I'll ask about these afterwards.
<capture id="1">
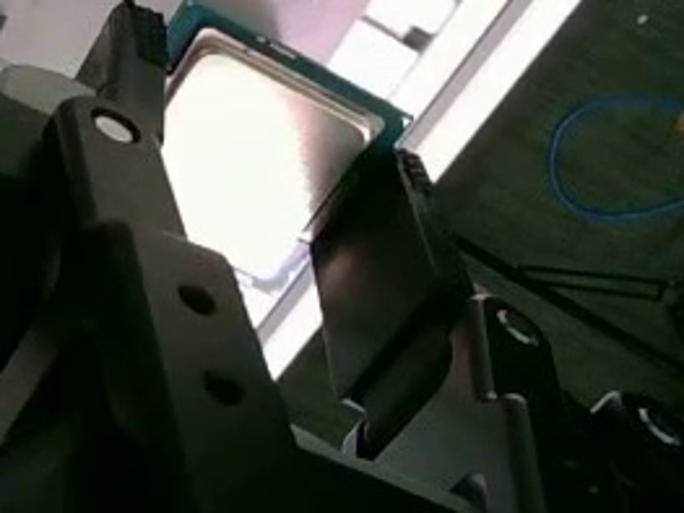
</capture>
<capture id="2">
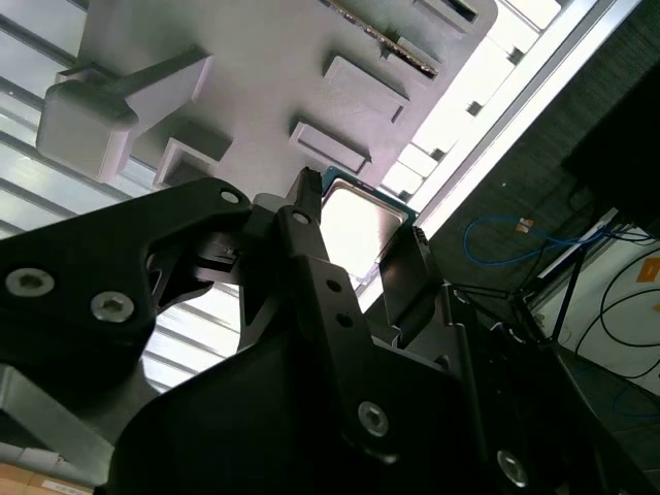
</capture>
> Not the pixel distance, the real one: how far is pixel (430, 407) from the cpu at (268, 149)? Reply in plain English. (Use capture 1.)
It's about 5.4 cm.
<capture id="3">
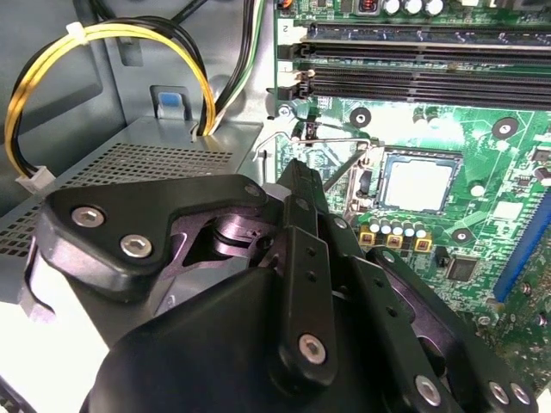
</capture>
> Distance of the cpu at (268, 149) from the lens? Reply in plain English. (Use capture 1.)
16.0 cm.
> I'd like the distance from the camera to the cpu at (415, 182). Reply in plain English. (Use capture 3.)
Approximately 20.0 cm.
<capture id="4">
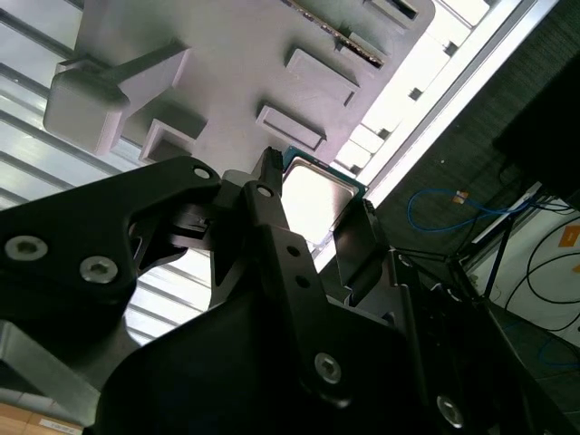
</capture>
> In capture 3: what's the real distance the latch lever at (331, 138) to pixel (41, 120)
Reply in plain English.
Around 15.4 cm.
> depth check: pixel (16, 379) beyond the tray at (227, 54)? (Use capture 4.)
no
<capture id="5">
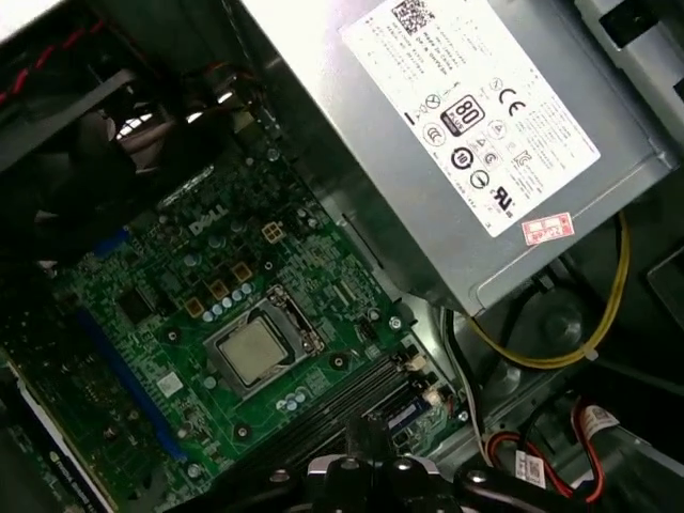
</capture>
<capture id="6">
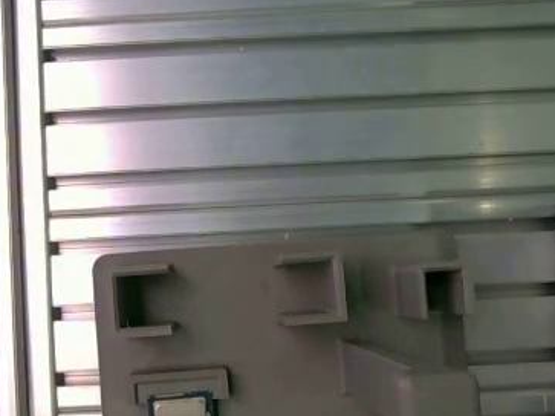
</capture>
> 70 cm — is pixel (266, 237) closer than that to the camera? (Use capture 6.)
yes
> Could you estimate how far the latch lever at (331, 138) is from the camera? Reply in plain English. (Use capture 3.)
It's roughly 20.1 cm from the lens.
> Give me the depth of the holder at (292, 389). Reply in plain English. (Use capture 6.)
Looks like 35.5 cm.
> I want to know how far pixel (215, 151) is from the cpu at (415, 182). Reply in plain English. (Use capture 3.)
That's roughly 11.7 cm.
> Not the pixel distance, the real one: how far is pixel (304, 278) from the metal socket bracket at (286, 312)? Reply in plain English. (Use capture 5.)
I'd say 2.4 cm.
